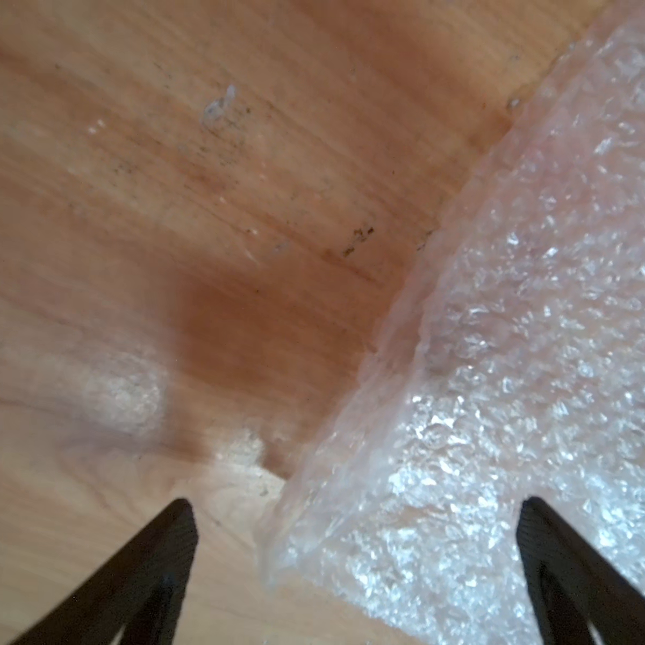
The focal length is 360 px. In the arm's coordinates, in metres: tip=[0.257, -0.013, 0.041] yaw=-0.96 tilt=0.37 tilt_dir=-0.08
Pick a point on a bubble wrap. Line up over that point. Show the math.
Bubble wrap: at (628, 296)
Going straight down, the gripper lands at: (330, 458)
Gap right in the picture: about 0.108 m
Gap up in the picture: about 0.048 m
Picture right, in the arm's axes = (cos(yaw), sin(yaw)) = (cos(-0.96), sin(-0.96)) = (0.574, -0.819)
Picture up, in the arm's axes = (-sin(yaw), cos(yaw)) = (0.819, 0.574)
Move = gap right * picture right + gap up * picture up = 0.108 * (0.574, -0.819) + 0.048 * (0.819, 0.574) = (0.101, -0.061) m
Goal = tip + move = (0.257, -0.013) + (0.101, -0.061) = (0.358, -0.074) m
Length of the move = sqrt(0.101^2 + (-0.061)^2) = 0.118 m
Already lined up (within 0.02 m)? 0.118 >= 0.02, so no
